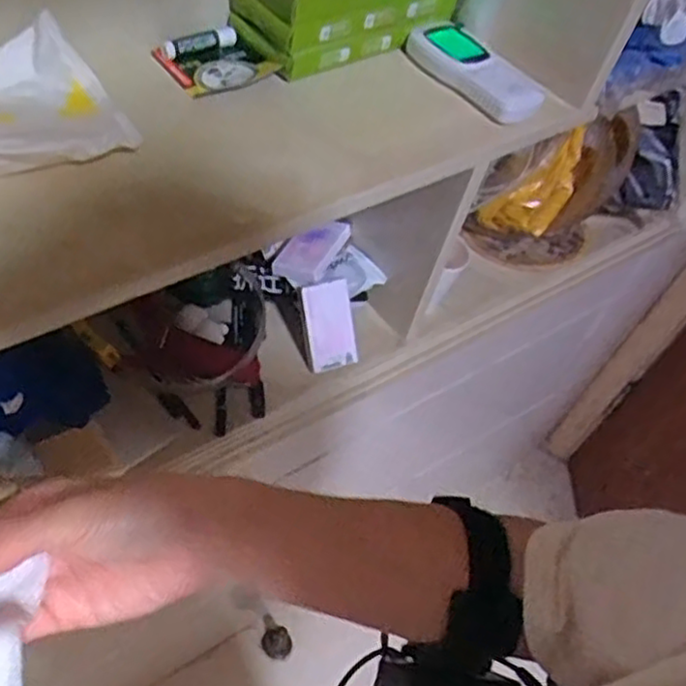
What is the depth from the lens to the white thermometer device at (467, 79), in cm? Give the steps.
Edge pixels: (416, 29), (531, 116)
Physical size across the line of sight ≈ 12.8 cm
Size in pixels = √((531 - 416)² + (116 - 29)²) = 144 px
Focal length ≈ 710 px
Depth = focal length · physical size / size in pixels = 710 · 12.8 / 144 = 63.1 cm
